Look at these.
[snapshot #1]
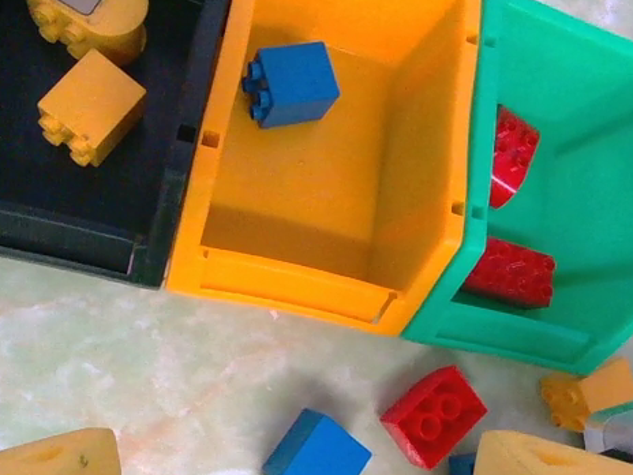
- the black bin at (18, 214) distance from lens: 8.5 inches.
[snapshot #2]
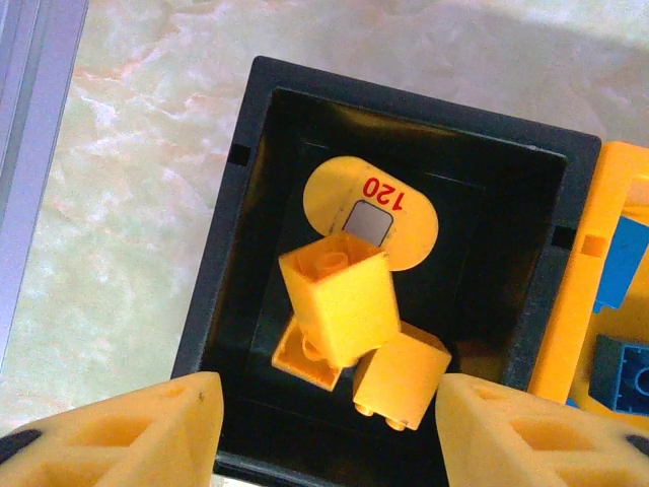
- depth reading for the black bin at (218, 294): 5.5 inches.
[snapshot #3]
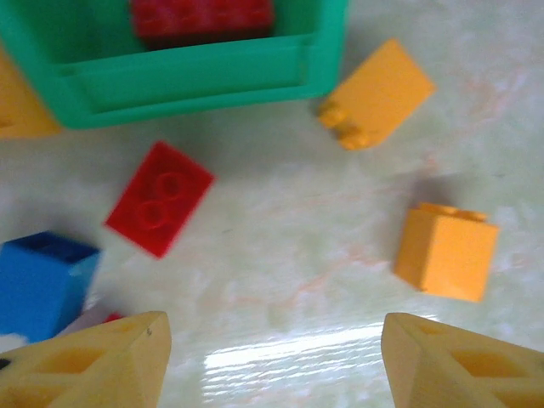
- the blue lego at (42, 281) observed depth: 5.8 inches.
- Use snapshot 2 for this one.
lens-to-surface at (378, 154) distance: 7.5 inches.
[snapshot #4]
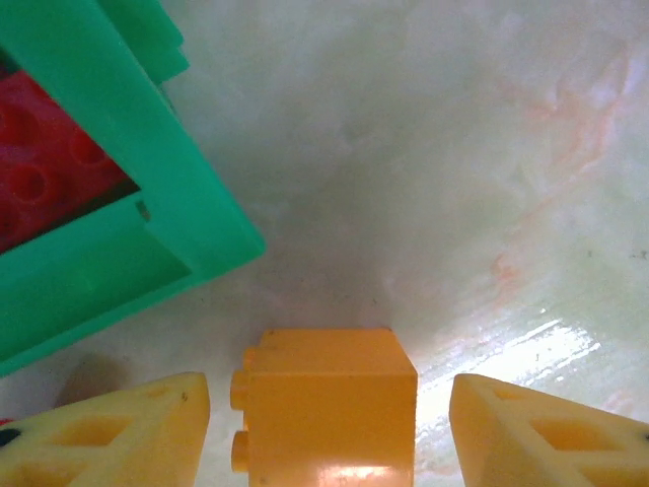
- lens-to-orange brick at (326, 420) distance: 3.5 inches.
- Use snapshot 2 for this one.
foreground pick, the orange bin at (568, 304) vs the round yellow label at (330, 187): The orange bin.
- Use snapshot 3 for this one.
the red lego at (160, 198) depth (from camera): 6.3 inches.
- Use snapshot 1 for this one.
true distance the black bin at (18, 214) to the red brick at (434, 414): 8.8 inches.
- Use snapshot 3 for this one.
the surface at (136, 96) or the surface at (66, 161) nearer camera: The surface at (136, 96).
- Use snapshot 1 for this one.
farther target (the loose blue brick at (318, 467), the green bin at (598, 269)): The green bin.
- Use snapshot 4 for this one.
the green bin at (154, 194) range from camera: 2.5 inches.
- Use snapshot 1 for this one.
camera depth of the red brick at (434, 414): 11.2 inches.
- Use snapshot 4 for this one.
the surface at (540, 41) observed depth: 4.4 inches.
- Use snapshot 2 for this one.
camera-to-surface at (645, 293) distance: 7.9 inches.
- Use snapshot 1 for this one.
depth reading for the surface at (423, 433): 11.2 inches.
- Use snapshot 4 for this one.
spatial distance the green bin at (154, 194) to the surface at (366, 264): 2.7 inches.
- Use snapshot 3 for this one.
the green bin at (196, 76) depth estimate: 5.4 inches.
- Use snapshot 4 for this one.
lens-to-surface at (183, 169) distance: 2.4 inches.
